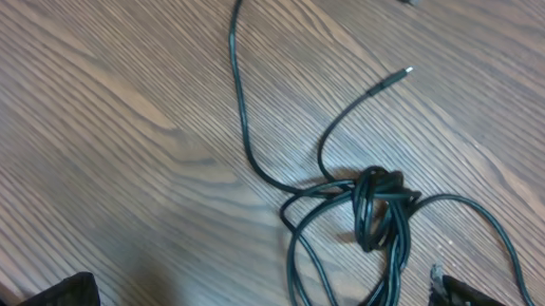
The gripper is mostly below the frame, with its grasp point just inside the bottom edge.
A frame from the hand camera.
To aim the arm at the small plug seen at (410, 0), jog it 12.8 cm to the right and 7.5 cm up.
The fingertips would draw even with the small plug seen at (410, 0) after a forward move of 26.9 cm.
